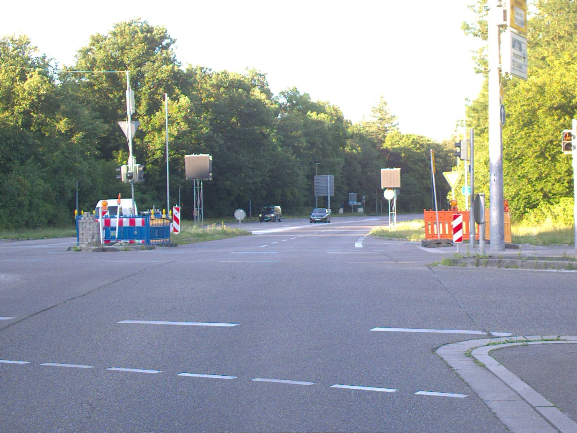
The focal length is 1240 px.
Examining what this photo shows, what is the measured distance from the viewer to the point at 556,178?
59.6m

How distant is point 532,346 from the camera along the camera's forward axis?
12054 millimetres

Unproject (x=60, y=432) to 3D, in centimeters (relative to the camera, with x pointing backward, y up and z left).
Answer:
(-789, -136, 145)

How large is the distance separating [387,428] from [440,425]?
1.20ft

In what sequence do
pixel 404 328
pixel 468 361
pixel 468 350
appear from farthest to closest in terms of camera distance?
1. pixel 404 328
2. pixel 468 350
3. pixel 468 361

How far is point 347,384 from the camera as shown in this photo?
9784 mm

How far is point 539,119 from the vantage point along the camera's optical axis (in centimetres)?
6156

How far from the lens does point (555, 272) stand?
21605mm

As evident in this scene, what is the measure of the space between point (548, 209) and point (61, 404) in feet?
169

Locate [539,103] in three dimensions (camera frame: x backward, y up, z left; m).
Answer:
(-61.91, 5.63, -12.61)

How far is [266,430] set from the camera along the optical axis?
7947 mm

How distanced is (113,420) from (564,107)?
55955 mm

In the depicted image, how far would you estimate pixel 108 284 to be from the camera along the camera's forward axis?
20.7 meters

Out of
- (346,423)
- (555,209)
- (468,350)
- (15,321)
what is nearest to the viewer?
(346,423)

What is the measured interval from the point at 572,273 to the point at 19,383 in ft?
44.2

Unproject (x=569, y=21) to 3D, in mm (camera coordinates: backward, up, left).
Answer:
(-77459, 12173, -17672)

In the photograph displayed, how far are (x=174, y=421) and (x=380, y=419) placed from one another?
139 centimetres

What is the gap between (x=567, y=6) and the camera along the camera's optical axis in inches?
2985

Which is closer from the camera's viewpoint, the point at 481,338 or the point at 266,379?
the point at 266,379

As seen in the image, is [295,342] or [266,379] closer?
[266,379]

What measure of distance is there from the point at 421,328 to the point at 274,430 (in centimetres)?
565

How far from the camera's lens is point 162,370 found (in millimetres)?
10542

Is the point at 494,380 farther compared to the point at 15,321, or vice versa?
the point at 15,321
